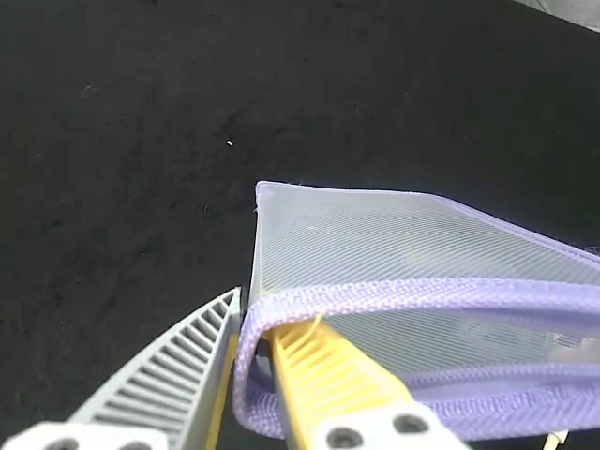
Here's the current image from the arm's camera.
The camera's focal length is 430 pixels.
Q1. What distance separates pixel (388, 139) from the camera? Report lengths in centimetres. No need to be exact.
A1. 32

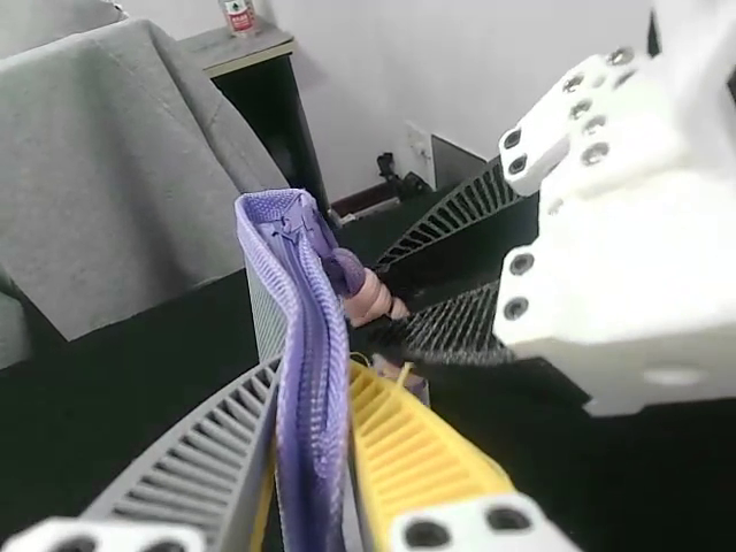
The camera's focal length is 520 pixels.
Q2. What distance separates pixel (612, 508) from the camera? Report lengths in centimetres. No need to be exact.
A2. 30

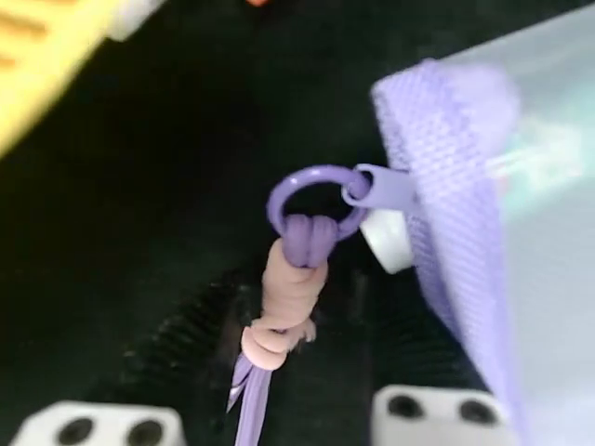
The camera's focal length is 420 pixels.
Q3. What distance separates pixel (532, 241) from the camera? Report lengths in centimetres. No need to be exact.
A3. 11

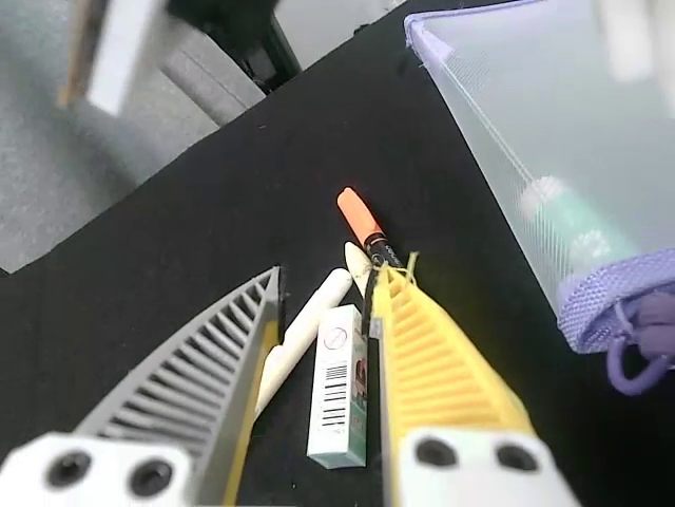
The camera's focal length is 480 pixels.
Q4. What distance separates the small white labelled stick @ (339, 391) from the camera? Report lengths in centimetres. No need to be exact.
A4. 18

